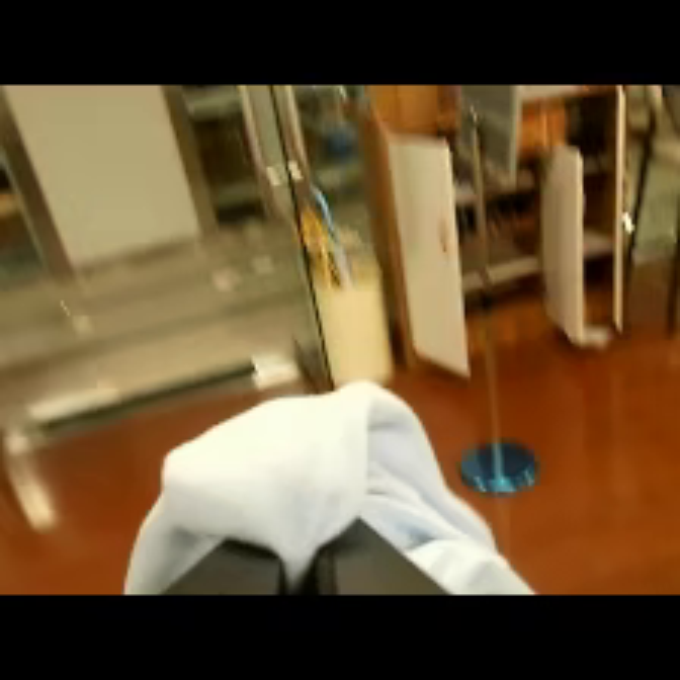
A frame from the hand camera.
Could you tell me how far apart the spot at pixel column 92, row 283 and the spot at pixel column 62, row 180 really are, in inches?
19.3
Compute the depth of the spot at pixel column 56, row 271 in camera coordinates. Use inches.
119.6
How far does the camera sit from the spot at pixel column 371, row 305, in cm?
237.3
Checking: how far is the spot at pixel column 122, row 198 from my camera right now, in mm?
2931
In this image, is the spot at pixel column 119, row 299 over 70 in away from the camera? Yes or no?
Yes
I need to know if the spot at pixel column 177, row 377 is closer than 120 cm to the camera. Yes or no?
No
